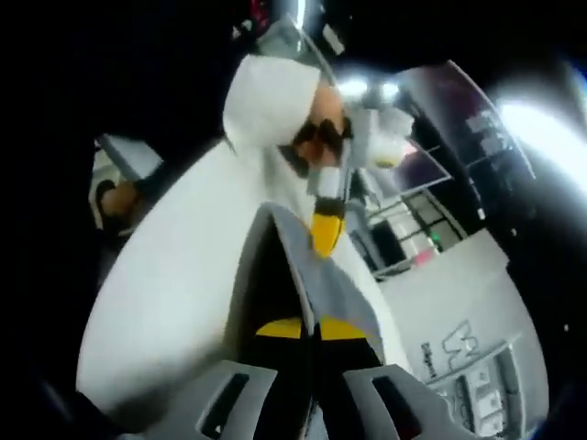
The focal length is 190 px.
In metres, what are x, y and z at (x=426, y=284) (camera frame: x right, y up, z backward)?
(1.720, -0.809, -2.337)

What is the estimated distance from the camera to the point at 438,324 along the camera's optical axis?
1949 millimetres

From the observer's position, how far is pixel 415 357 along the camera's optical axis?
1.865 m

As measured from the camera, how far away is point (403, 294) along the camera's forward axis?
8.088 feet

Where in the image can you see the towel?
[316,275]

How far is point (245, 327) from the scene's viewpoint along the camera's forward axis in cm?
10.1

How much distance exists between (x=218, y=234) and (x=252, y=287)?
0.043m

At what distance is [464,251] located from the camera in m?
2.187

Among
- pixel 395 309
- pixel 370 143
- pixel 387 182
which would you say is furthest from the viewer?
pixel 395 309

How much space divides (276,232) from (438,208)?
177.34 inches

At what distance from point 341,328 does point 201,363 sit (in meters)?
0.074

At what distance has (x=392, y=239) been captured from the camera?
3531mm

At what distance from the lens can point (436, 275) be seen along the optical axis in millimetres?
2306

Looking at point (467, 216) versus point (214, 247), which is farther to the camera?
point (467, 216)

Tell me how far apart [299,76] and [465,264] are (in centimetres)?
310.3

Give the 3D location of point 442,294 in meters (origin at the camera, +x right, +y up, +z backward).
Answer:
(1.908, -0.931, -2.125)

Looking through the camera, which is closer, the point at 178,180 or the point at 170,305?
the point at 170,305

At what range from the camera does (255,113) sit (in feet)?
0.540
